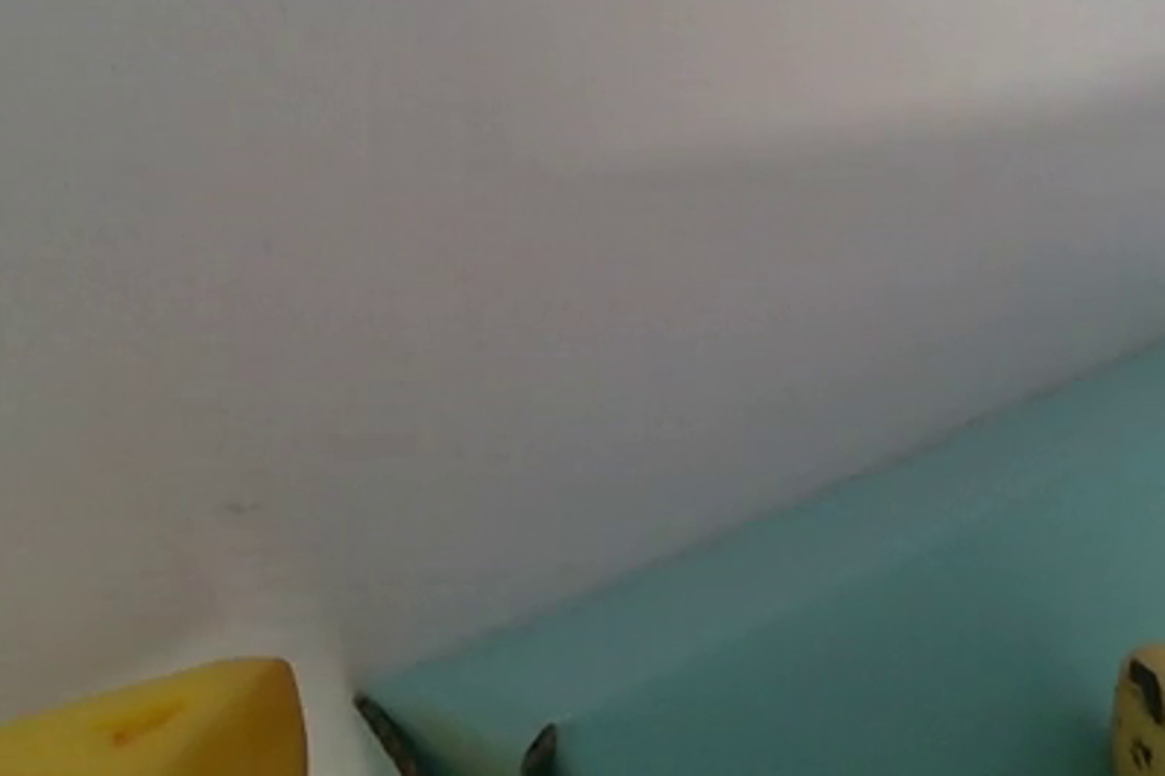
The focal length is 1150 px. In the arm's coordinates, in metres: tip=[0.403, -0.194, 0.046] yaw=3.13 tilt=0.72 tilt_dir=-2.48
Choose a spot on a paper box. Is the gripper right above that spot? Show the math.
Paper box: pixel (803, 756)
Where the gripper would land: (709, 712)
Gap right in the picture: about 0.000 m
Gap up in the picture: about 0.001 m
Picture right, in the arm's axes = (cos(yaw), sin(yaw)) = (cos(3.13), sin(3.13)) = (-1.000, 0.012)
Picture up, in the arm's axes = (-sin(yaw), cos(yaw)) = (-0.012, -1.000)
Move = gap right * picture right + gap up * picture up = 0.000 * (-1.000, 0.012) + 0.001 * (-0.012, -1.000) = (0.000, -0.001) m
Goal = tip + move = (0.403, -0.194) + (0.000, -0.001) = (0.403, -0.195) m
Length of the move = sqrt(0.000^2 + (-0.001)^2) = 0.001 m
Lined up (within 0.02 m)? 0.001 < 0.02, so yes
